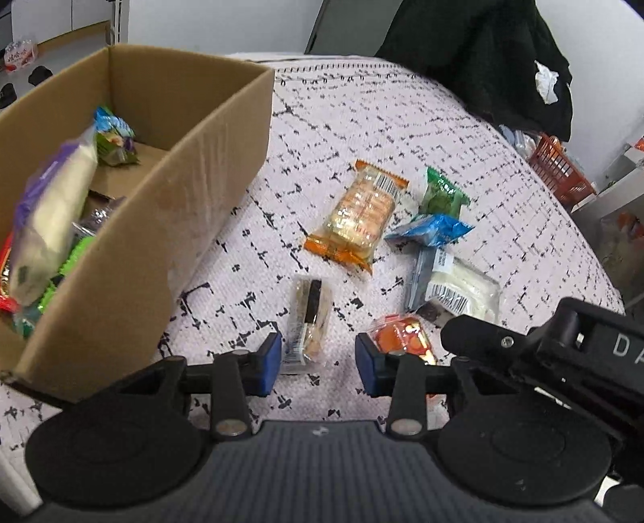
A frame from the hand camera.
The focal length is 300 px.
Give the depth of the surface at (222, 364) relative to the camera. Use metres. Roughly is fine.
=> About 0.09 m.
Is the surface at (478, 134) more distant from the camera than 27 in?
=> No.
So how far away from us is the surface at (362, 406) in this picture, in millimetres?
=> About 157 mm.
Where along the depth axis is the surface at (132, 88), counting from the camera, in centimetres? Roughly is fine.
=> About 17 cm.
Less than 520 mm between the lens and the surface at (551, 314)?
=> Yes.
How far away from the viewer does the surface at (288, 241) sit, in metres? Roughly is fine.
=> About 0.21 m.
